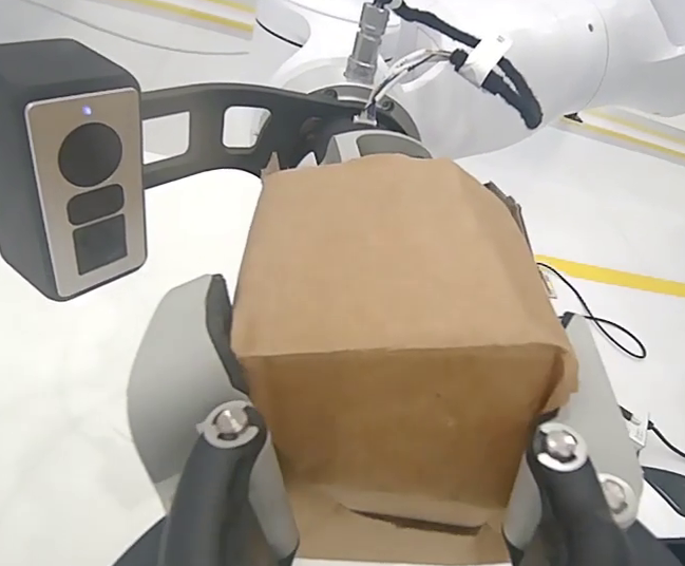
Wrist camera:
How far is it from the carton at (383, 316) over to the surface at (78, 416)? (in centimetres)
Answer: Approx. 29.7 centimeters
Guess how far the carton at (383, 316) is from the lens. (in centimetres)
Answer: Approx. 10.0 centimeters
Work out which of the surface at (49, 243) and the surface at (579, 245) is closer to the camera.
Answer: The surface at (49, 243)
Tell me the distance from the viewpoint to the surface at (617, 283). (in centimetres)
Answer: Approx. 180.8 centimeters
